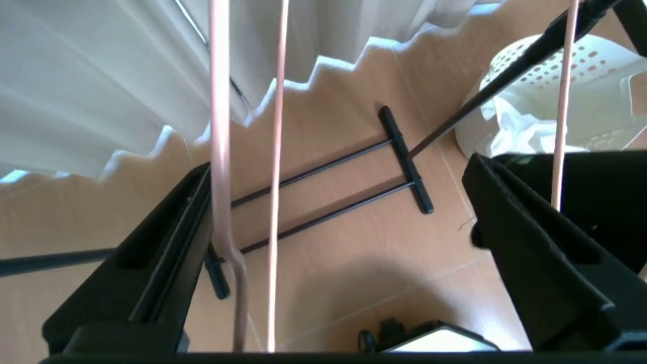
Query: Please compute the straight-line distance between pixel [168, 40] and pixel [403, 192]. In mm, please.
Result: ~838 millimeters
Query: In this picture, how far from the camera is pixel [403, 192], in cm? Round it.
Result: Roughly 117 centimeters.
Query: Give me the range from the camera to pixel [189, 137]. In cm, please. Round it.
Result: It's about 116 centimeters away.
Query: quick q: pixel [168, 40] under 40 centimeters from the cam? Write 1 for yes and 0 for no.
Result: 0
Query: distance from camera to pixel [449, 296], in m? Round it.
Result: I'd say 1.11 meters.
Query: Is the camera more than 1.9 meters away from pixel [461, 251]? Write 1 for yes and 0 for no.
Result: 0
